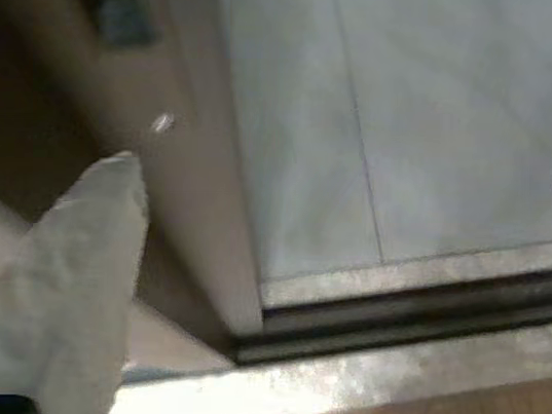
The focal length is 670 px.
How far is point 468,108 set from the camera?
140.0cm

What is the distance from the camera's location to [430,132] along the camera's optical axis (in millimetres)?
1386

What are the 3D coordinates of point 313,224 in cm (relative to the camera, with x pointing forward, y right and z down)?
(134.7, 7.4, 3.4)

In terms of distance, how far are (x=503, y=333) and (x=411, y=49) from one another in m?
0.62

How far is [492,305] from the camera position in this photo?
126.3cm

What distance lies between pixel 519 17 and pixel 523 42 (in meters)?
0.06

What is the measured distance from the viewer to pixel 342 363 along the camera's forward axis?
1.24 metres

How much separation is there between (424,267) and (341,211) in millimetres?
198

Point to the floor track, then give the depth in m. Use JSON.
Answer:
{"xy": [420, 311], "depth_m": 1.255}

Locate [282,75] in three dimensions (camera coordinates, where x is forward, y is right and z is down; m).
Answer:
(1.411, 0.012, -0.277)

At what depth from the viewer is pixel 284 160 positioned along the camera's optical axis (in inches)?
54.01

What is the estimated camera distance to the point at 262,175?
1.36 meters

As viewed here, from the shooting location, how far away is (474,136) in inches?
54.62

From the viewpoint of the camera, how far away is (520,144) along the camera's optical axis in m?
1.39

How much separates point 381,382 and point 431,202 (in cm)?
37.5
